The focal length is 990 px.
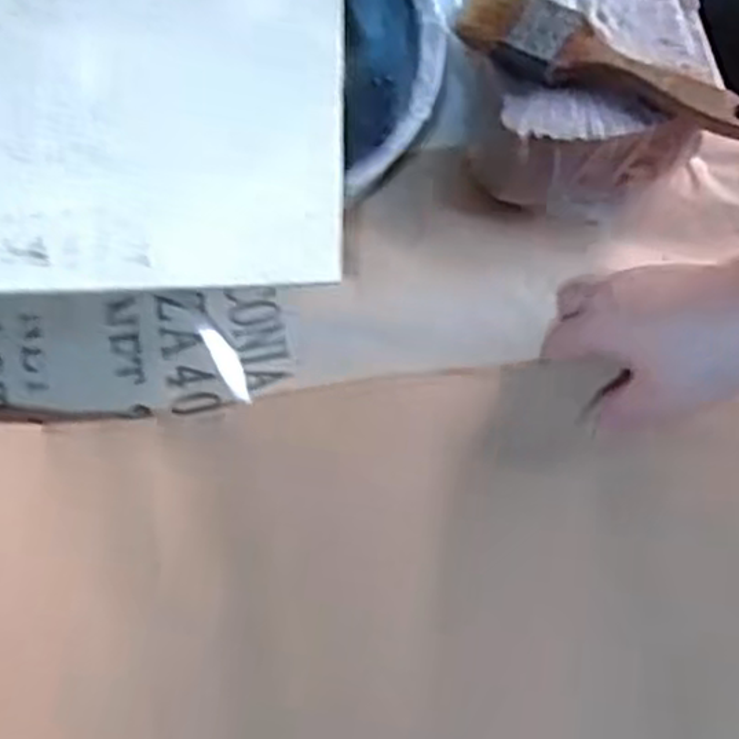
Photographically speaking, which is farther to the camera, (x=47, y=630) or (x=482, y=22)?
(x=482, y=22)

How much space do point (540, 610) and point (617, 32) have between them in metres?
0.318

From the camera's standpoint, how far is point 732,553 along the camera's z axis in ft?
1.425

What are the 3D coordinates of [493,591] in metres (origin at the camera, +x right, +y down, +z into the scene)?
(0.058, 0.103, 0.457)

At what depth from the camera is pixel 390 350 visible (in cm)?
53.5

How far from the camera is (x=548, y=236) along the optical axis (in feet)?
1.824

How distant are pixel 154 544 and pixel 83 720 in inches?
3.24

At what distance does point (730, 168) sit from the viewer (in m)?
0.565

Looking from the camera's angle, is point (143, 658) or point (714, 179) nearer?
point (143, 658)

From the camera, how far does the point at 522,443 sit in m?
0.474

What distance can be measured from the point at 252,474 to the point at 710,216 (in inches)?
11.61

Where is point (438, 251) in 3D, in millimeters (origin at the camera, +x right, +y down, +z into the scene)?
(38, -65, 548)

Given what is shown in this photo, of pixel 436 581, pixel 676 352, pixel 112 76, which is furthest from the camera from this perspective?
pixel 112 76

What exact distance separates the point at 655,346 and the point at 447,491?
11.9 centimetres

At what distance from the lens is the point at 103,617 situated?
17.44 inches

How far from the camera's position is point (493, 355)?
1.751 ft

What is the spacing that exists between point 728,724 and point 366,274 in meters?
0.284

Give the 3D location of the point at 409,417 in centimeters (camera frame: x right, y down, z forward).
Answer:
(2.0, 2.4, 48.2)

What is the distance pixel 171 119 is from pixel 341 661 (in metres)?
0.282

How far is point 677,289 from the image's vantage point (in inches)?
16.27

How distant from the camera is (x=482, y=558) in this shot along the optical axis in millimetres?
461

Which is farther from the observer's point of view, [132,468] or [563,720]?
[132,468]

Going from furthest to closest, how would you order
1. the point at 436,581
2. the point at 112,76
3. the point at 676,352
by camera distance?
the point at 112,76 → the point at 436,581 → the point at 676,352
